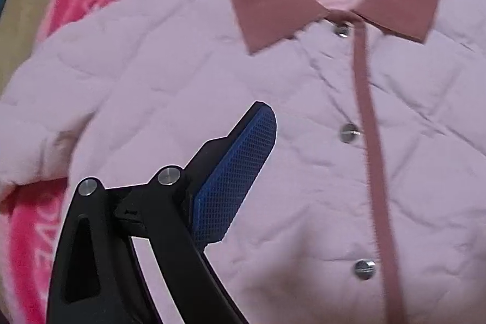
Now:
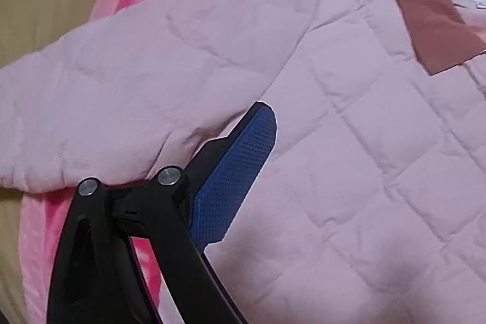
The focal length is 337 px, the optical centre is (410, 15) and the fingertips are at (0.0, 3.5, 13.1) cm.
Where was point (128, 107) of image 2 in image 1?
[28, 122]
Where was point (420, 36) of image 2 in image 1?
[243, 14]
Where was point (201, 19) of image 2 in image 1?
[75, 42]
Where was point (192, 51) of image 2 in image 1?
[67, 70]
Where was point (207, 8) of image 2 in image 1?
[78, 32]
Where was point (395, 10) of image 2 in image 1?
out of view
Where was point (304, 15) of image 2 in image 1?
[146, 18]
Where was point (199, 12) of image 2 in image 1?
[74, 37]
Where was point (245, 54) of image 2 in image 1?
[98, 65]
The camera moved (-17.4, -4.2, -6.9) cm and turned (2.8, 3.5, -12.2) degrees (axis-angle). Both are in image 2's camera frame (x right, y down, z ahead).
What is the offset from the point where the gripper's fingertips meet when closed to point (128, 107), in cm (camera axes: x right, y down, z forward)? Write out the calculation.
Match in image 1: (28, 122)
Lens distortion: too large to triangulate
Depth by eye ≈ 18.4 cm
Right of the camera ≈ -21.8 cm
Down from the camera ≈ 7.1 cm
From the fingertips = (right, down, depth) - fingertips = (-21.8, 7.1, 18.4) - (0.0, 3.5, 13.1) = (-21.8, 3.6, 5.3) cm
Is that point where the fingertips would close? no
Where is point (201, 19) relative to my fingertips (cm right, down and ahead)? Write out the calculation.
Match in image 1: (75, 42)
Lens distortion: too large to triangulate
Depth by eye ≈ 26.5 cm
Right of the camera ≈ -19.1 cm
Down from the camera ≈ 0.4 cm
From the fingertips = (right, down, depth) - fingertips = (-19.1, 0.4, 26.5) - (0.0, 3.5, 13.1) = (-19.1, -3.1, 13.4) cm
Is that point where the fingertips would close? no
